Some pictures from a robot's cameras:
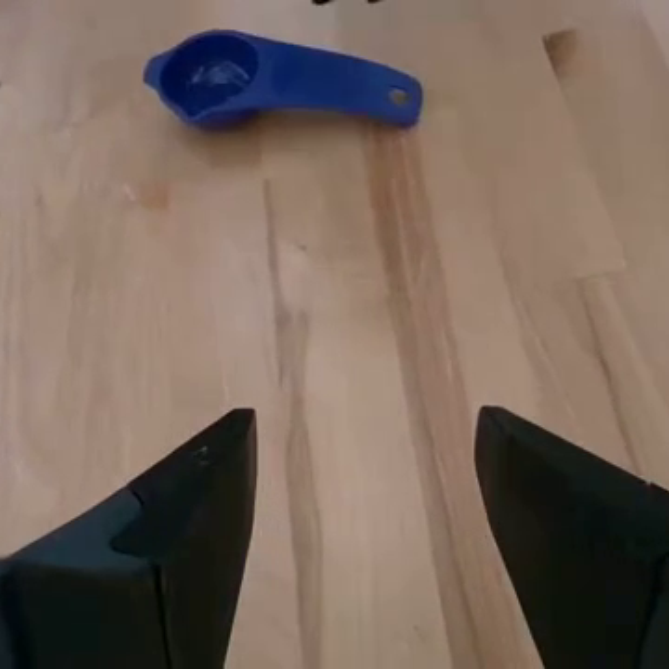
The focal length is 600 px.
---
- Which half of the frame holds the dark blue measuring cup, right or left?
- Left.
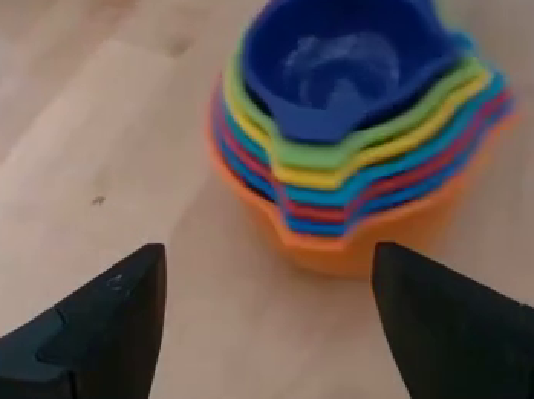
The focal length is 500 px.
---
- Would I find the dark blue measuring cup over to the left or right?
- Right.
